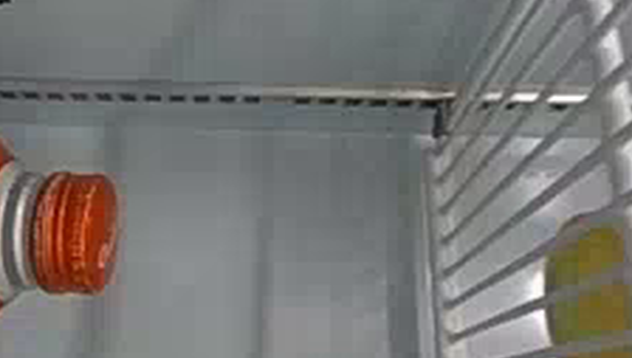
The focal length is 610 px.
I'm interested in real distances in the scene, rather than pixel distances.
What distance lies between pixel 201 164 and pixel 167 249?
0.055 metres

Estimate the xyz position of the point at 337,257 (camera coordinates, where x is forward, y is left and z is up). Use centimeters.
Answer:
(35.6, -1.1, -4.6)

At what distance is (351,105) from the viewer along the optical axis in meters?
0.353

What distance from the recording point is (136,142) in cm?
36.5

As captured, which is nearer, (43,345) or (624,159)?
(624,159)

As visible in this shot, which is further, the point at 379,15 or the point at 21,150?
the point at 21,150

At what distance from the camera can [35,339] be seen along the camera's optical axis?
12.75 inches

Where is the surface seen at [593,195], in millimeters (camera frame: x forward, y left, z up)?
(361, -152, -10)

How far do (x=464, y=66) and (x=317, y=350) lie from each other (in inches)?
6.66

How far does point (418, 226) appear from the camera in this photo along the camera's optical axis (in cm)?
36.7

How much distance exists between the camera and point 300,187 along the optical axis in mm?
367

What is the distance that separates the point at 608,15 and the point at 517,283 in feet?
0.614

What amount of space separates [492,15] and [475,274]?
0.137m

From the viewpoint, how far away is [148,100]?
1.122ft

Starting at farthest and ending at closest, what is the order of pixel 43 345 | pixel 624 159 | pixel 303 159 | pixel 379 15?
pixel 303 159 > pixel 43 345 > pixel 379 15 > pixel 624 159

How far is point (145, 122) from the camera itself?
36.5 centimetres

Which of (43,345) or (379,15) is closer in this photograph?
(379,15)

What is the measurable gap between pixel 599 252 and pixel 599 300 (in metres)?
0.015

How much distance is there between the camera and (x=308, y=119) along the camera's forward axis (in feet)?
1.201

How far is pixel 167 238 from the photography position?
35.0 centimetres

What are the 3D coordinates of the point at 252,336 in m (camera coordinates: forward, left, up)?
(0.337, 0.036, -0.088)

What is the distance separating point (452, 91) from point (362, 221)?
0.088m

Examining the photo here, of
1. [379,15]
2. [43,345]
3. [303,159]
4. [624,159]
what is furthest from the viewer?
[303,159]
